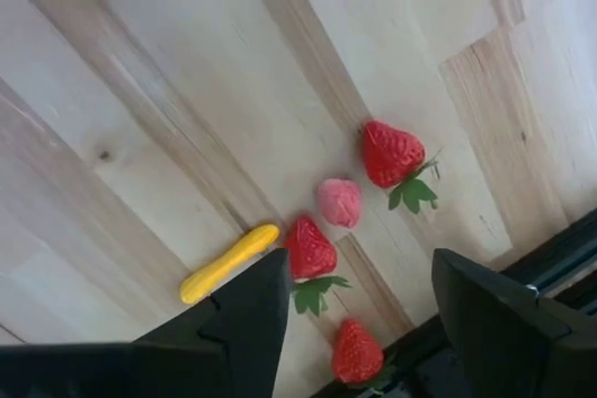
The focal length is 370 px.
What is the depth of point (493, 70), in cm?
20.6
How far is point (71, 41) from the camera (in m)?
0.156
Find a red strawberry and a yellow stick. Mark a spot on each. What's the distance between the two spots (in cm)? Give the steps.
Red strawberry: at (356, 362), depth ≈ 22.7 cm
Yellow stick: at (196, 286), depth ≈ 20.2 cm
Difference across the image ≈ 10.4 cm
Depth difference = 22.7 - 20.2 = 2.5 cm
Distance = √(difference across the image² + depth difference²) = √(10.4² + 2.5²) = 10.7 cm
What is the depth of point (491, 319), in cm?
7.6
